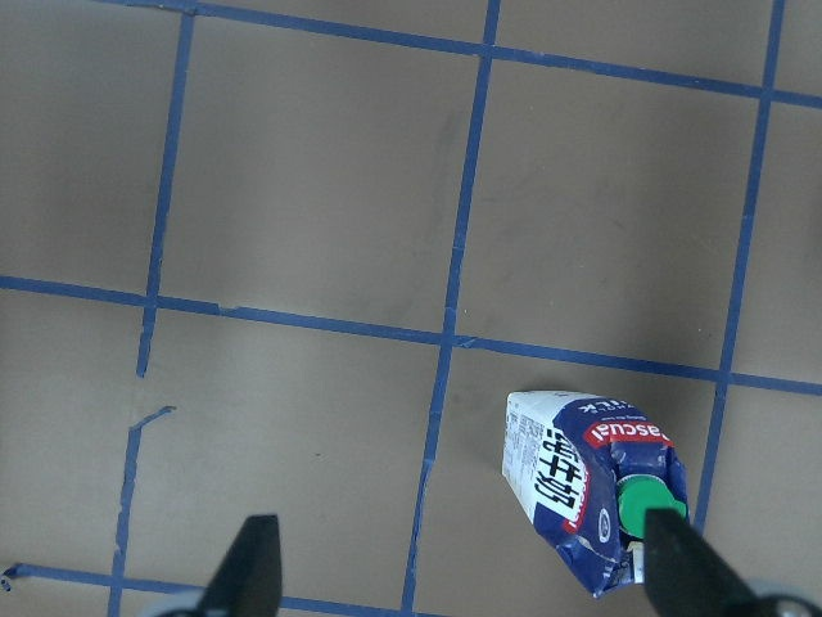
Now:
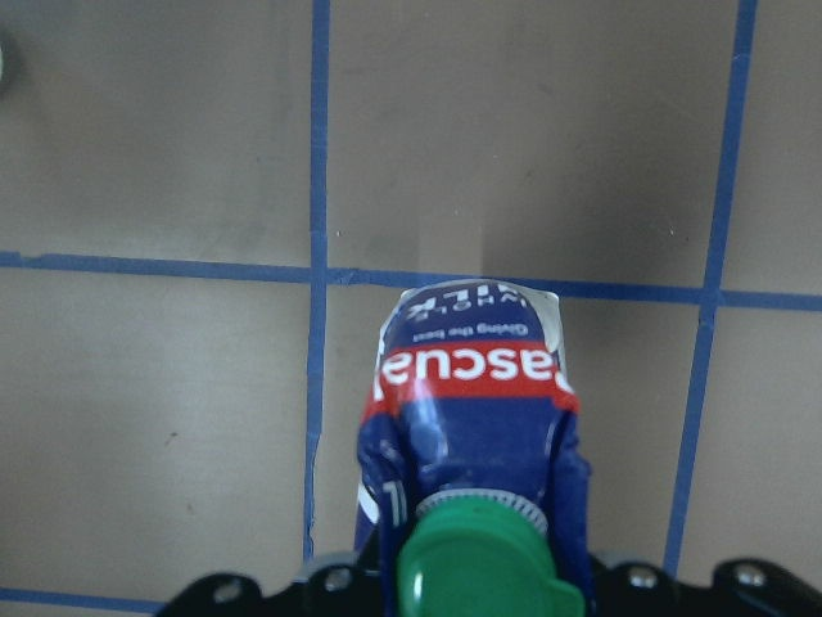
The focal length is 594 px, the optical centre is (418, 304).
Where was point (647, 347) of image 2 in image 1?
[679, 410]
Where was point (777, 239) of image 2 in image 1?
[769, 340]
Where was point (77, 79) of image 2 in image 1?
[289, 183]
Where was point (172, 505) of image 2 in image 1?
[307, 513]
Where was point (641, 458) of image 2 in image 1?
hidden
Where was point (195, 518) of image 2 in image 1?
[325, 525]
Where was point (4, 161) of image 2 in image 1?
[222, 235]
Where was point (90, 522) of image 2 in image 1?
[236, 524]
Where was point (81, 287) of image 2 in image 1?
[265, 334]
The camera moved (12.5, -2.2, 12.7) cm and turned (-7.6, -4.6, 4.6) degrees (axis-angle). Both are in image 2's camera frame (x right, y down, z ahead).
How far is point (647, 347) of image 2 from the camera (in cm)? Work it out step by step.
In image 1: (679, 410)
Lens distortion: small
With the camera's turn undone = (679, 410) rotated by (7.6, 4.6, -4.6) degrees = (739, 309)
Shift in x = 739 - 647 = 92 px
Pixels from centre = 739 - 418 = 321 px
Depth = (focal length * move right - pixels from centre * move ahead) / shift = (594 * 12.5 - 321 * 12.7) / 92 = (7425 - 4076.7) / 92 = 3348.3 / 92 = 36.4 cm
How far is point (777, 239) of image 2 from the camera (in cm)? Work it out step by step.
In image 1: (769, 340)
Lens distortion: small
With the camera's turn undone = (769, 340) rotated by (7.6, 4.6, -4.6) degrees = (837, 229)
Shift in x = 837 - 777 = 60 px
Pixels from centre = 837 - 418 = 419 px
Depth = (focal length * move right - pixels from centre * move ahead) / shift = (594 * 12.5 - 419 * 12.7) / 60 = (7425 - 5321.3) / 60 = 2103.7 / 60 = 35.1 cm
